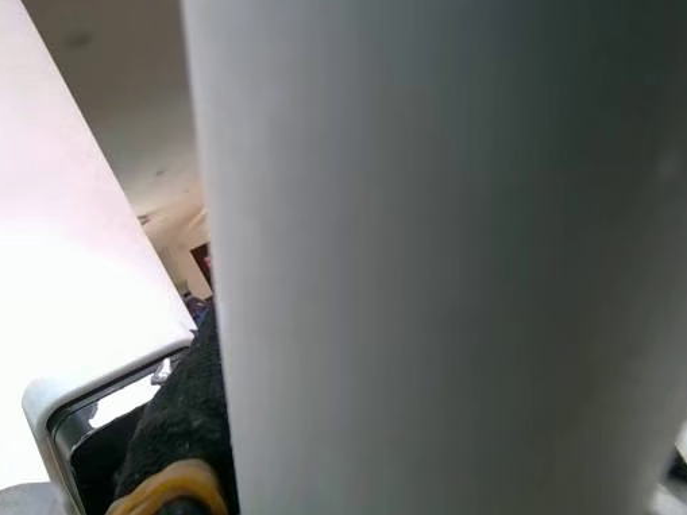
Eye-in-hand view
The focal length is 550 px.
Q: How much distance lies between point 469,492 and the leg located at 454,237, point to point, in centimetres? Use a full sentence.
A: Going straight from point 469,492 to the leg located at 454,237 covers 3.1 centimeters.
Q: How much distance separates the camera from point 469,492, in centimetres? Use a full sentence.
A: The camera is separated from point 469,492 by 6.3 centimeters.
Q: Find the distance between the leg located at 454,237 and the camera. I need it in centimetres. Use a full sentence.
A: Relative to the camera, the leg located at 454,237 sits at a depth of 5.0 centimeters.
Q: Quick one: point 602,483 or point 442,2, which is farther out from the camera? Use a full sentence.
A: Of point 442,2 and point 602,483, the more distant from the viewpoint is point 602,483.
